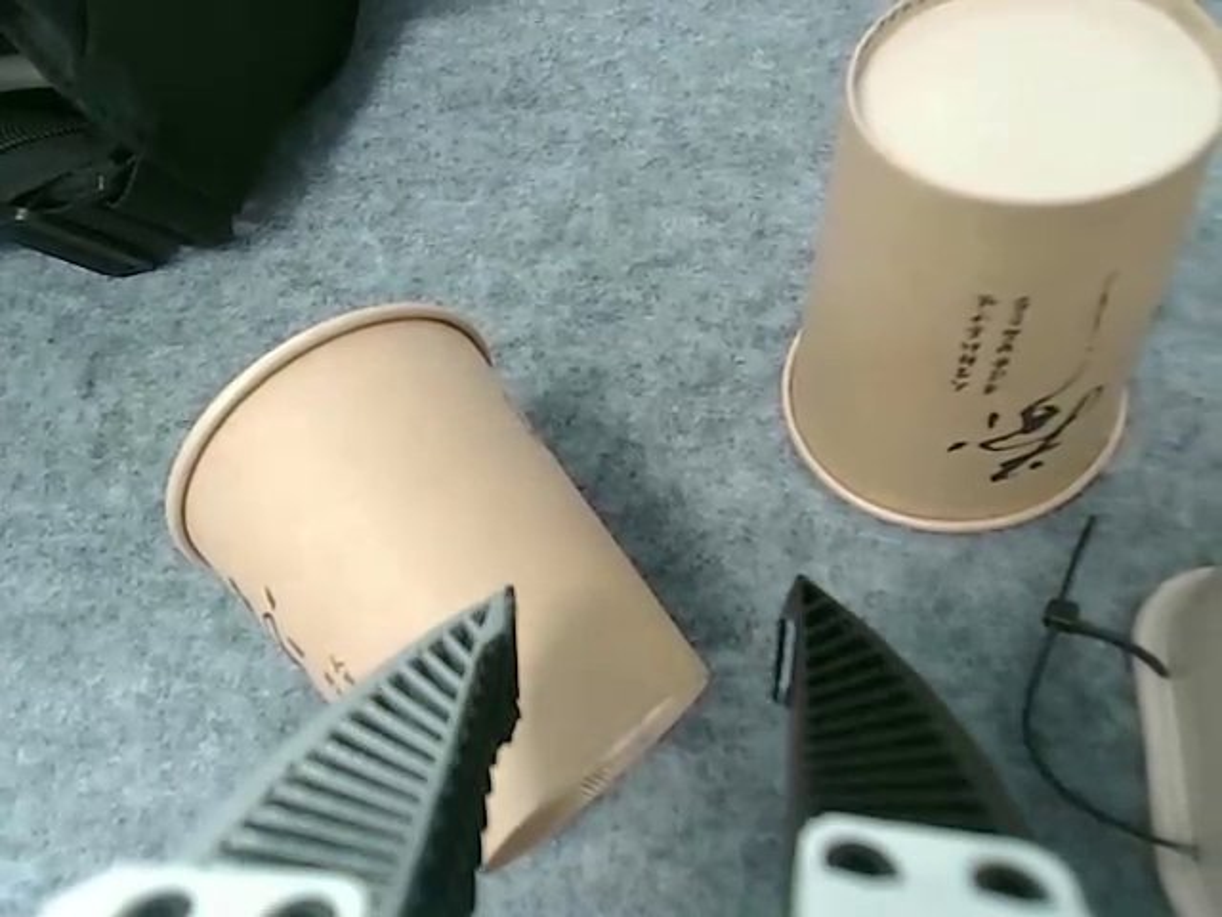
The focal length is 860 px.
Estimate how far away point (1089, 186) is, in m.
0.12
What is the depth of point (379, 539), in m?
0.15
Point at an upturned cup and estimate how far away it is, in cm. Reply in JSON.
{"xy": [993, 247], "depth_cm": 12.8}
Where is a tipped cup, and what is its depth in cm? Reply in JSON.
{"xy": [384, 497], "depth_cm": 15.0}
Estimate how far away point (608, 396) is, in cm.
22.9
